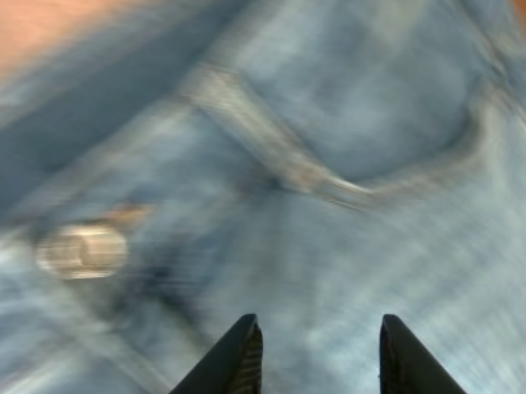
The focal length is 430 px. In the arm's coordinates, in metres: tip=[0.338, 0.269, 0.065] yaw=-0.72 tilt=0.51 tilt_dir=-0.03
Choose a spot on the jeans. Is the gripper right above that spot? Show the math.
Jeans: pixel (304, 107)
Spot straight below the gripper: (241, 243)
Offset right in the picture ≈ 0.026 m
Offset up in the picture ≈ 0.054 m
Picture right, in the arm's axes = (cos(yaw), sin(yaw)) = (cos(-0.72), sin(-0.72)) = (0.752, -0.659)
Picture up, in the arm's axes = (-sin(yaw), cos(yaw)) = (0.659, 0.752)
Move = offset right × picture right + offset up × picture up = 0.026 × (0.752, -0.659) + 0.054 × (0.659, 0.752) = (0.055, 0.023) m
Goal = tip + move = (0.338, 0.269) + (0.055, 0.023) = (0.393, 0.292) m
Length of the move = √(0.055² + 0.023²) = 0.060 m
Lined up (within 0.02 m)? 0.060 ≥ 0.02, so no
